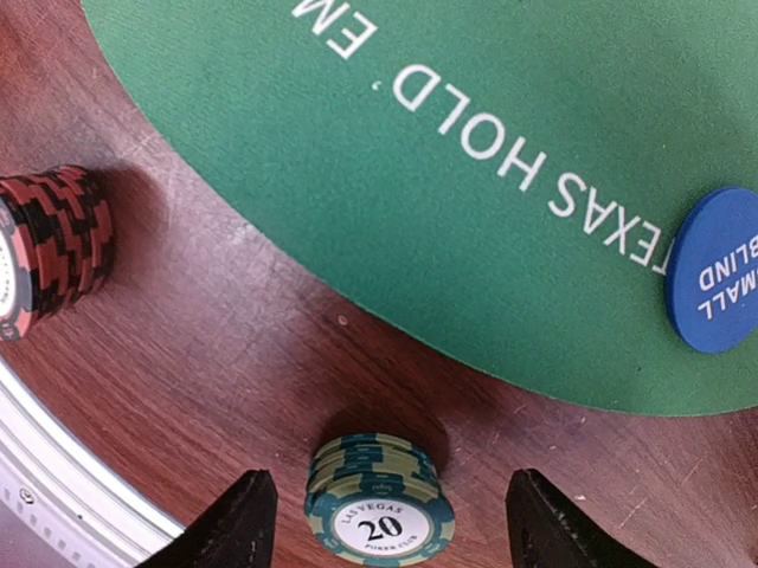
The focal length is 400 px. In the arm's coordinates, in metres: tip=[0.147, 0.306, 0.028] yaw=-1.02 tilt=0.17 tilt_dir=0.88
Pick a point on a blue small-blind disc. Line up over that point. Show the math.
Blue small-blind disc: pixel (712, 281)
Going straight down, the gripper lands at: (391, 496)
Offset right in the picture ~ 0.089 m
Offset up in the picture ~ 0.052 m
Picture right, in the arm's axes = (cos(yaw), sin(yaw)) = (cos(-1.02), sin(-1.02)) = (0.523, -0.852)
Picture up, in the arm's axes = (-sin(yaw), cos(yaw)) = (0.852, 0.523)
Move = offset right * picture right + offset up * picture up = 0.089 * (0.523, -0.852) + 0.052 * (0.852, 0.523) = (0.091, -0.049) m
Target = tip + move = (0.147, 0.306) + (0.091, -0.049) = (0.238, 0.257) m
Length of the move = sqrt(0.091**2 + (-0.049)**2) = 0.103 m
Lined up before moving (within 0.02 m)? 0.103 >= 0.02, so no
